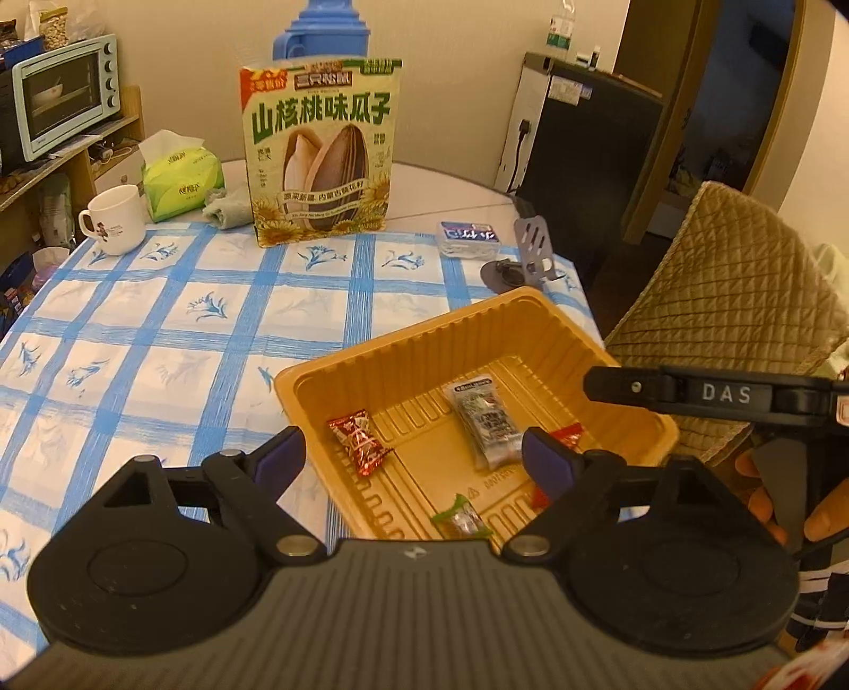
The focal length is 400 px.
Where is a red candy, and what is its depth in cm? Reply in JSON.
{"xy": [360, 441], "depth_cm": 30.6}
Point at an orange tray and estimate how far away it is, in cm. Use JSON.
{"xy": [404, 340], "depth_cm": 32.7}
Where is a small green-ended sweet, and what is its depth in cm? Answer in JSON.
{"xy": [460, 518], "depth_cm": 27.0}
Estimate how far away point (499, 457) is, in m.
0.307
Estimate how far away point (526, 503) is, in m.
0.299
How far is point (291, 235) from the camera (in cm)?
52.0
